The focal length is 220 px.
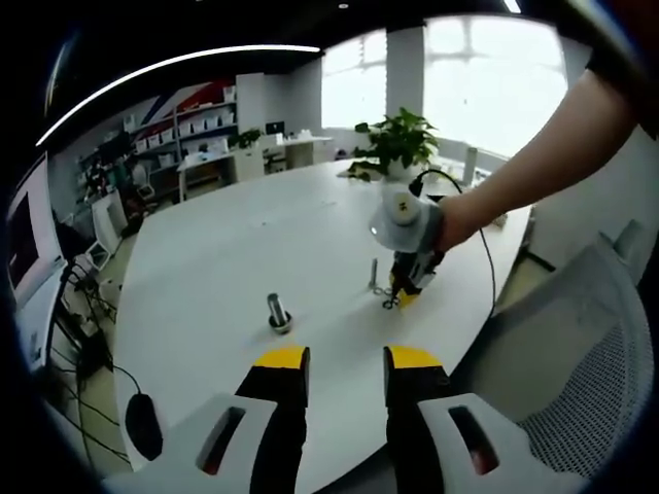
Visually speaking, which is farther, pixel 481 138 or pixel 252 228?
pixel 481 138

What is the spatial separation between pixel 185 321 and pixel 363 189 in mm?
778

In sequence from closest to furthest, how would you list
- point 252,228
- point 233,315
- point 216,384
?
point 216,384
point 233,315
point 252,228

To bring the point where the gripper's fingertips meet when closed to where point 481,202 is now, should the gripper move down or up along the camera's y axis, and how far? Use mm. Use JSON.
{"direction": "up", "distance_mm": 111}

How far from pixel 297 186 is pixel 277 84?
5.24 m

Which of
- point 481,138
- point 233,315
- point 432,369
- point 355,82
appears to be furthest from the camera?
point 355,82

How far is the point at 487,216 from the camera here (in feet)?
0.75

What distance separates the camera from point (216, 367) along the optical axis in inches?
9.68

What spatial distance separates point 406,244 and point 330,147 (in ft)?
11.27

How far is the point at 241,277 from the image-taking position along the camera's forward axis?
417 millimetres

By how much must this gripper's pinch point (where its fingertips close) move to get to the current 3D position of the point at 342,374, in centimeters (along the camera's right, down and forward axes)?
(0.2, 11.2, 13.2)

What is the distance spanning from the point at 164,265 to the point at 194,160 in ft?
9.07

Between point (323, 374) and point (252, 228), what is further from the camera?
point (252, 228)

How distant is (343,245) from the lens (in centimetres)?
51.6

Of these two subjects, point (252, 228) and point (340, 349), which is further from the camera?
point (252, 228)

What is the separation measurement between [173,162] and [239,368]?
5314 millimetres

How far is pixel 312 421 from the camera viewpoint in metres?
0.20

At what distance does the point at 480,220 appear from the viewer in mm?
233

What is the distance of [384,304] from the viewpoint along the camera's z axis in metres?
0.36

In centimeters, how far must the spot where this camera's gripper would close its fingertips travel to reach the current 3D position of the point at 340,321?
21.6

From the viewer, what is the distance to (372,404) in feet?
0.71

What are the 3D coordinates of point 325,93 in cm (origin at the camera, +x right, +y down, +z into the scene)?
(-34.0, -313.6, 349.8)

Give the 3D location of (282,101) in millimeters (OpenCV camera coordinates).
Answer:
(-1523, -3783, 4414)

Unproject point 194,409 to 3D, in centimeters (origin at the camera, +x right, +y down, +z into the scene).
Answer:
(-20.1, 21.3, 18.3)

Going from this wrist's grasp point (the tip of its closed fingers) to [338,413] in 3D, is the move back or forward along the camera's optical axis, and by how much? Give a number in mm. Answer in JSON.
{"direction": "forward", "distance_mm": 85}

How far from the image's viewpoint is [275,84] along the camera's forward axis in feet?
13.44

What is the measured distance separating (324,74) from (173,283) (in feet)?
15.21
